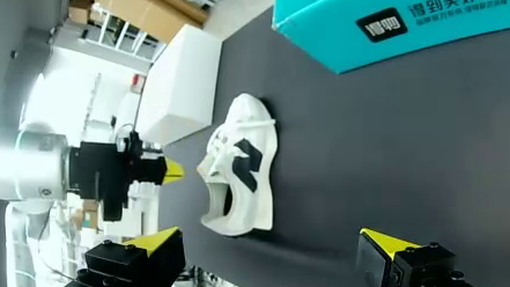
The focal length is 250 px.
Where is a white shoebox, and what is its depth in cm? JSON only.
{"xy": [176, 108], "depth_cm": 60.6}
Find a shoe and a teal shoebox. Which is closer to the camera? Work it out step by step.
Shoe: at (241, 148), depth ≈ 44.8 cm
Teal shoebox: at (398, 13), depth ≈ 23.6 cm
Comparison: 23.6 < 44.8
Closer to the camera: teal shoebox
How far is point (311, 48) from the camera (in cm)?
33.3
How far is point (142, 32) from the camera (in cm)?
372.9
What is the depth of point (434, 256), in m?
0.061
